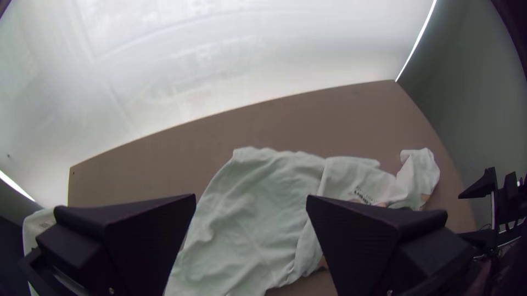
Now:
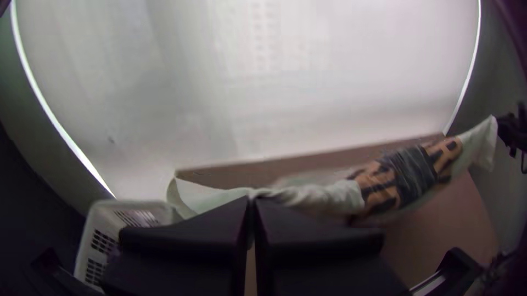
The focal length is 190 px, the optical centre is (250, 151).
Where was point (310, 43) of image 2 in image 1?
out of view
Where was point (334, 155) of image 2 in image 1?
[236, 115]
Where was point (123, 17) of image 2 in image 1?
out of view
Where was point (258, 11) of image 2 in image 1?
out of view
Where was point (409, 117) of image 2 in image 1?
[346, 58]
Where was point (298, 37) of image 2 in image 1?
out of view
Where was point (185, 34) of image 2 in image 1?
out of view
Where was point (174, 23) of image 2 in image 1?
out of view
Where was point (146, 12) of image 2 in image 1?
out of view
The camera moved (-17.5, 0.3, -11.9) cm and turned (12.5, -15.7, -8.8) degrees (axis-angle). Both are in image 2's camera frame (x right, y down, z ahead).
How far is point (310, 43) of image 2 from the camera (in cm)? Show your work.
Same point in image 1: out of view, so can't triangulate
Depth by eye ≈ 38.1 cm
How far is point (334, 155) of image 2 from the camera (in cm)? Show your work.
Same point in image 1: (236, 115)
Lens distortion: too large to triangulate
Depth by eye ≈ 57.0 cm
